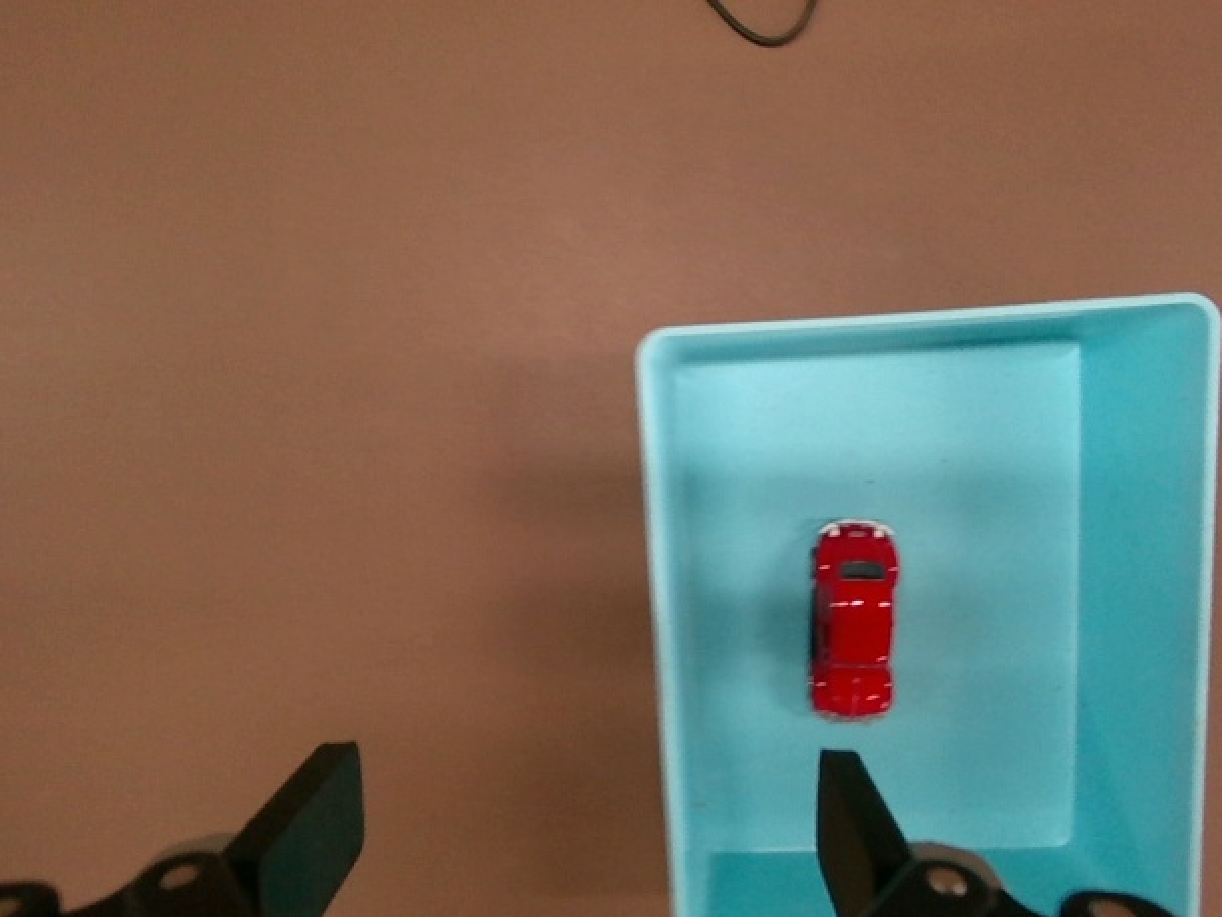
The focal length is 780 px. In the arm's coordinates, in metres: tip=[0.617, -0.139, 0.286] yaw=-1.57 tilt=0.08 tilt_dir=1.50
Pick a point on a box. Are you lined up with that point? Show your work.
Box: pixel (658, 604)
Going straight down, the gripper lands at: (654, 574)
Gap right in the picture ≈ 0.001 m
Gap up in the picture ≈ -0.014 m
Picture right, in the arm's axes = (cos(yaw), sin(yaw)) = (cos(-1.57), sin(-1.57)) = (0.001, -1.000)
Picture up, in the arm's axes = (-sin(yaw), cos(yaw)) = (1.000, 0.001)
Move = gap right × picture right + gap up × picture up = 0.001 × (0.001, -1.000) + (-0.014) × (1.000, 0.001) = (-0.014, -0.001) m
Target = tip + move = (0.617, -0.139) + (-0.014, -0.001) = (0.603, -0.140) m
Length of the move = √((-0.014)² + (-0.001)²) = 0.014 m
Lined up (within 0.02 m)? 0.014 < 0.02, so yes
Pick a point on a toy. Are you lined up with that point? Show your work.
Toy: pixel (853, 618)
Going straight down, the gripper lands at: (654, 574)
Gap right in the picture ≈ 0.099 m
Gap up in the picture ≈ -0.037 m
Picture right, in the arm's axes = (cos(yaw), sin(yaw)) = (cos(-1.57), sin(-1.57)) = (0.001, -1.000)
Picture up, in the arm's axes = (-sin(yaw), cos(yaw)) = (1.000, 0.001)
Move = gap right × picture right + gap up × picture up = 0.099 × (0.001, -1.000) + (-0.037) × (1.000, 0.001) = (-0.037, -0.099) m
Target = tip + move = (0.617, -0.139) + (-0.037, -0.099) = (0.580, -0.238) m
Length of the move = √((-0.037)² + (-0.099)²) = 0.106 m
Lined up (within 0.02 m)? 0.106 ≥ 0.02, so no
